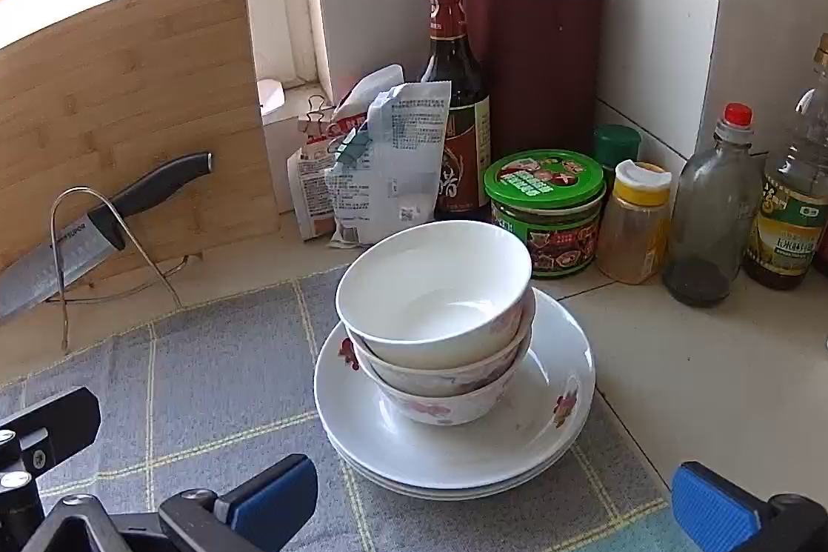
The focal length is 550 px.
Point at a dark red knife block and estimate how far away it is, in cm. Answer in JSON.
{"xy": [542, 50], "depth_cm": 45.0}
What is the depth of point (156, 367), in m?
0.409
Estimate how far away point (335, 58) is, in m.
0.486
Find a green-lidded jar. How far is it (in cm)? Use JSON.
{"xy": [546, 184], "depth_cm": 44.6}
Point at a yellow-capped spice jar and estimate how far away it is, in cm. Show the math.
Pixel: (638, 221)
Opposite edges: (603, 216), (668, 229)
Apparent span = sqrt((668 - 603)^2 + (229 - 216)^2) = 66 px
Real span ≈ 5.6 cm
Distance = focal length * real span / apparent span = 550 * 5.6 / 66 = 46.7 cm
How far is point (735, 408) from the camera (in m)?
0.377
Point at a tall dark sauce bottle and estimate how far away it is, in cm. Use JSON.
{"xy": [461, 87], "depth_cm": 44.5}
